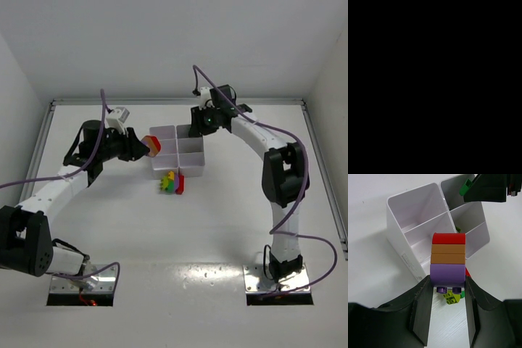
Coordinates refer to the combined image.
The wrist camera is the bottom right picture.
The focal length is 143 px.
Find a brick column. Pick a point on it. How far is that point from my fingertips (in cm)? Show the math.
Where the fingertips would meet: at (448, 278), depth ≈ 14.9 cm
Brick column: at (448, 255), depth ≈ 12.9 cm
Ahead = object depth − fingertip depth = 12.9 − 14.9 = -2.0 cm
Right of the fingertips ≈ 0.1 cm
Down from the fingertips ≈ -2.3 cm
Total distance = √(ahead² + right² + down²) = √((-2.0)² + 0.1² + (-2.3)²) = 3.0 cm
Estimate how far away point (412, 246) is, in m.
0.331
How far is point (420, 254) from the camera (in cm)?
33.4
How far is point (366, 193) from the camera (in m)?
0.314
